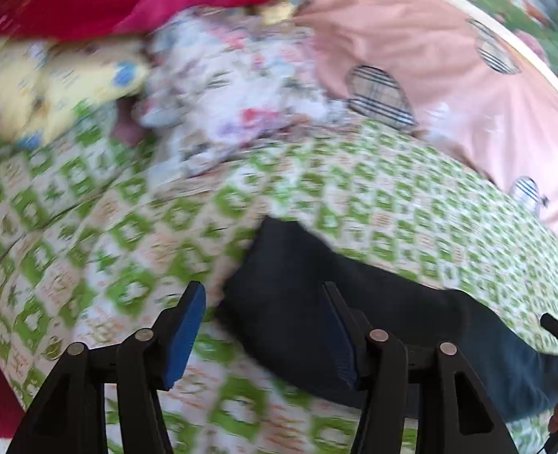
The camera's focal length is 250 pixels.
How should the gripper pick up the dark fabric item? Pinch a raised fold of the fabric and lift slowly so the rest doesn't drag or snag.
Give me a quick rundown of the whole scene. A dark piece of fabric lies crumpled on a green and white patterned sheet. Behind it are bunched fabrics, including a floral one, a pink one with patterned patches, and some yellow and red ones. Black gripper parts show along the bottom edge.
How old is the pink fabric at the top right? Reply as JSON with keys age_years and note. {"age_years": null, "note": "can't tell age from a photo"}
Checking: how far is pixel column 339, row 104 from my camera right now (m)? 0.506 metres
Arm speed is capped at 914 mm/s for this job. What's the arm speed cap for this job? The arm speed cap is 914 mm/s.
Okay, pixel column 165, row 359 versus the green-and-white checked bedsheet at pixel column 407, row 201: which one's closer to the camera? Pixel column 165, row 359
